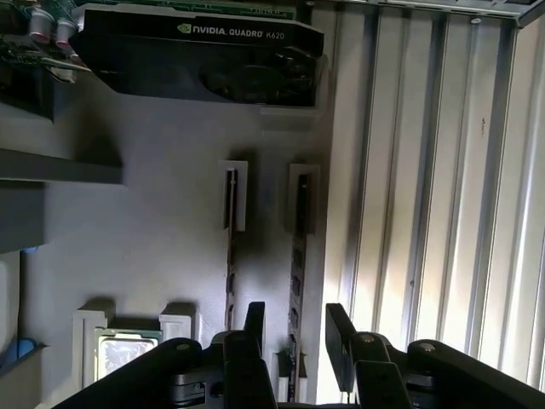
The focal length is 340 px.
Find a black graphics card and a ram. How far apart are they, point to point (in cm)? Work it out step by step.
Black graphics card: at (204, 60), depth ~ 12.6 cm
Ram: at (299, 255), depth ~ 18.3 cm
Offset across the image ~ 9.0 cm
Depth offset = 18.3 - 12.6 = 5.7 cm
Total distance = sqrt(offset across the image**2 + depth offset**2) = sqrt(9.0**2 + 5.7**2) = 10.7 cm
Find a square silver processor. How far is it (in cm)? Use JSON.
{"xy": [129, 351], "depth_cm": 18.3}
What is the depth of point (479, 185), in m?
0.198
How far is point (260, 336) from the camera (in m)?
0.115
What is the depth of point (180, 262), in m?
0.191
